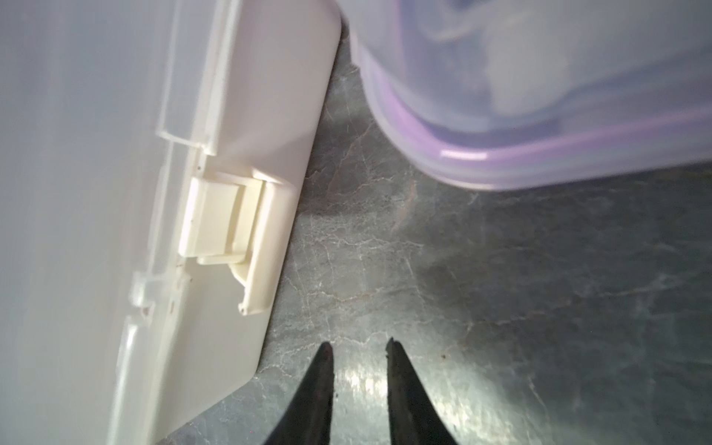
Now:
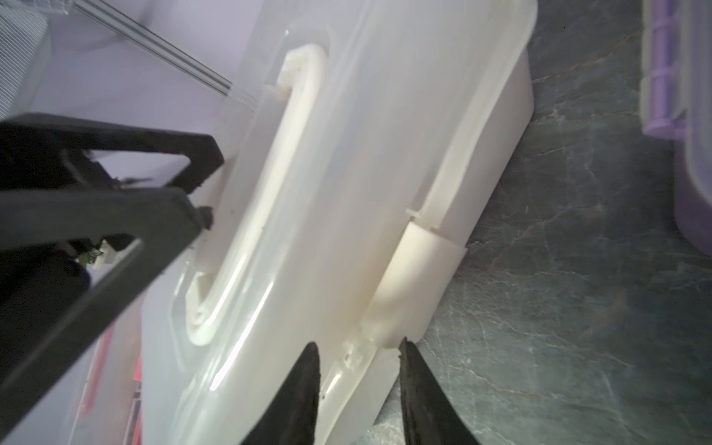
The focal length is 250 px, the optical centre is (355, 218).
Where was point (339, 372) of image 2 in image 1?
[140, 323]
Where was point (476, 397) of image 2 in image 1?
[328, 314]
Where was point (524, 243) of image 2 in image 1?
[348, 161]
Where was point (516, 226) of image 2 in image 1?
[341, 147]
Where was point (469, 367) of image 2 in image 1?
[321, 289]
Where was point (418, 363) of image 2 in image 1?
on the gripper
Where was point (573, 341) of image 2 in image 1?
[386, 239]
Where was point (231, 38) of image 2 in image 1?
out of view
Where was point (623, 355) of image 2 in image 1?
[417, 238]
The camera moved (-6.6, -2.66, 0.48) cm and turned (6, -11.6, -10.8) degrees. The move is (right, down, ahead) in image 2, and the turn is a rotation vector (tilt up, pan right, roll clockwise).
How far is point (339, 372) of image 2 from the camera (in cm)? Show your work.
Same point in image 1: (140, 323)
Lens distortion: small, but non-square pixels can throw off triangulation
Depth by eye: about 10.9 cm
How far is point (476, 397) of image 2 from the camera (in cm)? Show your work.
Same point in image 1: (328, 314)
Lens distortion: small, but non-square pixels can throw off triangulation
Depth by eye: about 14.1 cm
